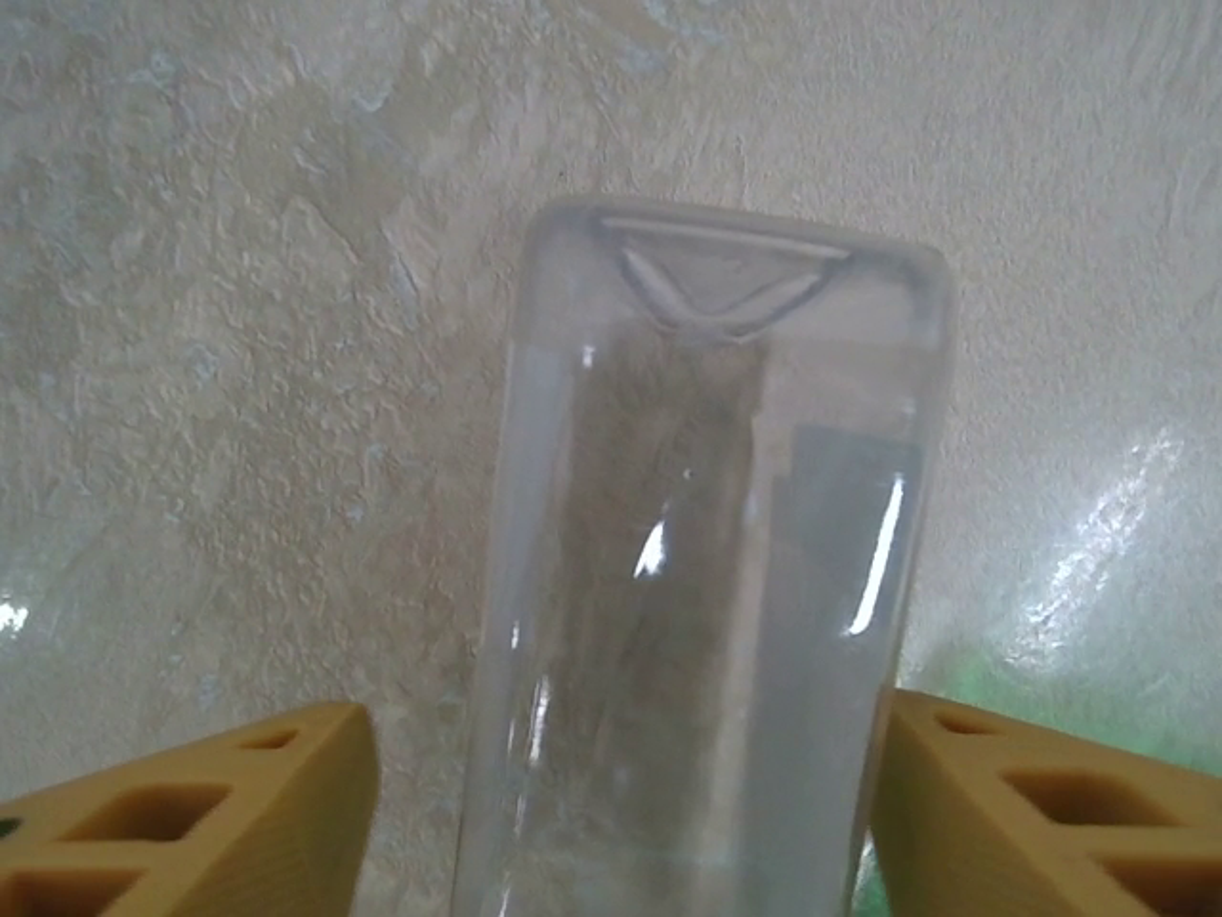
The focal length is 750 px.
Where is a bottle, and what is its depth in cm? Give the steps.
Location: (728, 392)
Edge pixels: (491, 552), (903, 597)
Apparent span = sqrt((903 - 491)^2 + (597 - 552)^2) = 414 px
Real span ≈ 7.2 cm
Depth = focal length * real span / apparent span = 750 * 7.2 / 414 = 13.0 cm
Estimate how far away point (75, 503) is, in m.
0.130
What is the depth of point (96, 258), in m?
0.127
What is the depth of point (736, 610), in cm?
12.8
